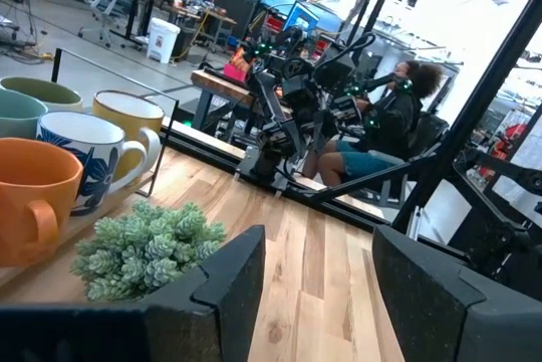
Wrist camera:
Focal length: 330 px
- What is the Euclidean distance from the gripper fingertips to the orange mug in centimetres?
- About 28.6 centimeters.
